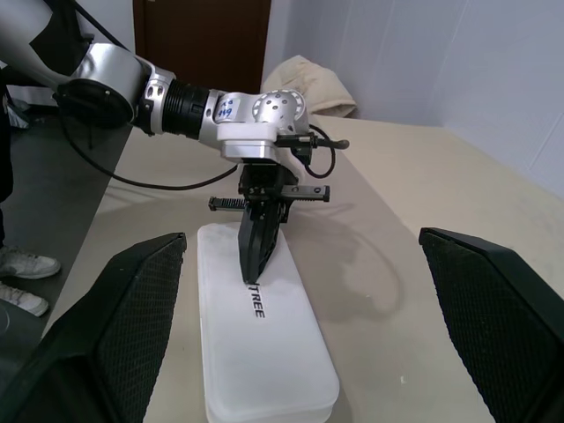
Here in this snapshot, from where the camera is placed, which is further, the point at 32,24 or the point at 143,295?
the point at 32,24

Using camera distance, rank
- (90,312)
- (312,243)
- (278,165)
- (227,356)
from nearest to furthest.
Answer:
(90,312)
(227,356)
(278,165)
(312,243)

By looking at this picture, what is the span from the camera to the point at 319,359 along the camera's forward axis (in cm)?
24.5

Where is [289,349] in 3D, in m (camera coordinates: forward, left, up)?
(0.251, -0.008, -0.100)

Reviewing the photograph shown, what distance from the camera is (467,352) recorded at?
0.079 m

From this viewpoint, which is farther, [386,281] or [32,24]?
[386,281]

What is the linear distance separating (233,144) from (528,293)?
24.3cm

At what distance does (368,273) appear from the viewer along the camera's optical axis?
356mm

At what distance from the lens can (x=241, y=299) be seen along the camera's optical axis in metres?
0.281

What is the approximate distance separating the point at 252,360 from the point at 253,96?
0.801 ft

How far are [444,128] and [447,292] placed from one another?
92.2 centimetres

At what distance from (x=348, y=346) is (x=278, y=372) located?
0.069 metres

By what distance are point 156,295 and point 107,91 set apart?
284 millimetres

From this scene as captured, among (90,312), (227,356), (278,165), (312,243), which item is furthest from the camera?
(312,243)

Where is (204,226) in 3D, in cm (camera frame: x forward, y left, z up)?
(34.3, 7.3, -1.5)

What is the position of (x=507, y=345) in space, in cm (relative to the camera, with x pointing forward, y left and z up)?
(6.6, -4.4, -2.6)

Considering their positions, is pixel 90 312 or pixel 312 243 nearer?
pixel 90 312

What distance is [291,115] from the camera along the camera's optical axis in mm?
333

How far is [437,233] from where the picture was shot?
0.311ft

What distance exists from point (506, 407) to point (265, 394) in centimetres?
18.3

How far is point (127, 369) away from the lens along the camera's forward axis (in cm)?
6.4

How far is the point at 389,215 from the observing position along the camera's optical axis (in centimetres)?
46.9

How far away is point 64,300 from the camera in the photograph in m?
0.270
